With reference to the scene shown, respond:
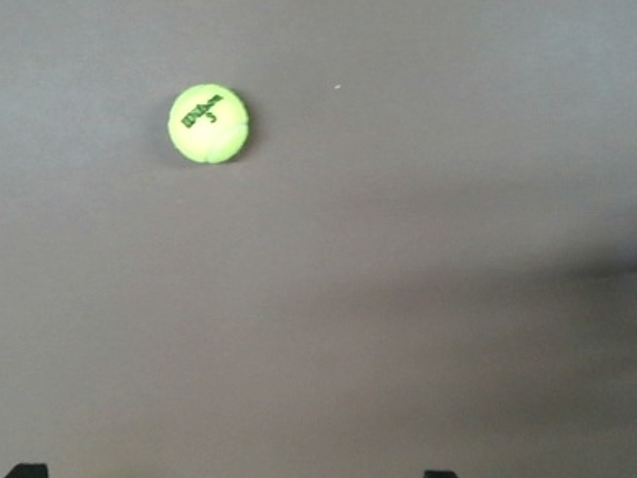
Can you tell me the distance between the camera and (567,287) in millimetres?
644

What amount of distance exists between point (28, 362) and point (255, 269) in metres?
0.25

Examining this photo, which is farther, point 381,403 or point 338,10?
point 381,403

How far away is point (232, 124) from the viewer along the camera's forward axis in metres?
0.54

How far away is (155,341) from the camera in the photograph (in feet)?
2.05

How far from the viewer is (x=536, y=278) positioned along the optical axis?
0.64m

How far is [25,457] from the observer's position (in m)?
0.63

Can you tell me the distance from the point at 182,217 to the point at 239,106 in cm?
12.7

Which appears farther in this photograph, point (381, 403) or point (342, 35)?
point (381, 403)

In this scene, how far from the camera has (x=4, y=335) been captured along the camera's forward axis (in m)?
0.61

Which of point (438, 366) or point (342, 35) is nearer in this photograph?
point (342, 35)

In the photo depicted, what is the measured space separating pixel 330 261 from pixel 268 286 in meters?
0.07

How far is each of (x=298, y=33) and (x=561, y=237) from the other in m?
0.32

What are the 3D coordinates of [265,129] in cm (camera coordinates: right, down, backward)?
(-5.1, -10.3, -59.9)

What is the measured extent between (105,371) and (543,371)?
17.56 inches

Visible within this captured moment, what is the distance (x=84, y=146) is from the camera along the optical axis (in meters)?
0.59

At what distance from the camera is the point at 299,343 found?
634mm

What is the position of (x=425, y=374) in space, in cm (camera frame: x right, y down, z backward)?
(10.8, 13.8, -64.7)

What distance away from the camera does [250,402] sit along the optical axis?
64.0 cm

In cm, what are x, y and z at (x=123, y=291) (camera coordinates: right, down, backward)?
(-19.3, 5.2, -61.4)

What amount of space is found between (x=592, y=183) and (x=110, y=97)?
467 millimetres
